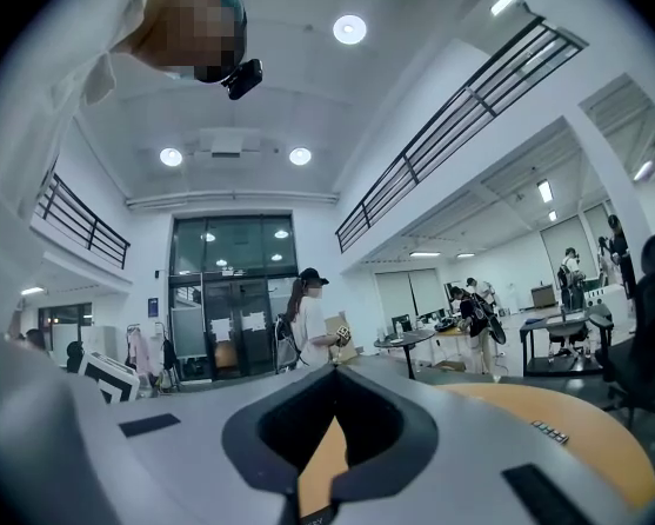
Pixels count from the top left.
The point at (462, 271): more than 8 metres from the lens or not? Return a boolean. False
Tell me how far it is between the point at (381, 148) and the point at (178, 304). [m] Straight line: 5.850 metres.
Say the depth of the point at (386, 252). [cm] Its depth is about 422.8 centimetres.
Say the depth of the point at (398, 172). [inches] Its depth is about 110.5 inches.
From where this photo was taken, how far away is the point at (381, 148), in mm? About 3293 millimetres from the camera.
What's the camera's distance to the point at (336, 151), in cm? Roughly 446.5 centimetres from the viewpoint.
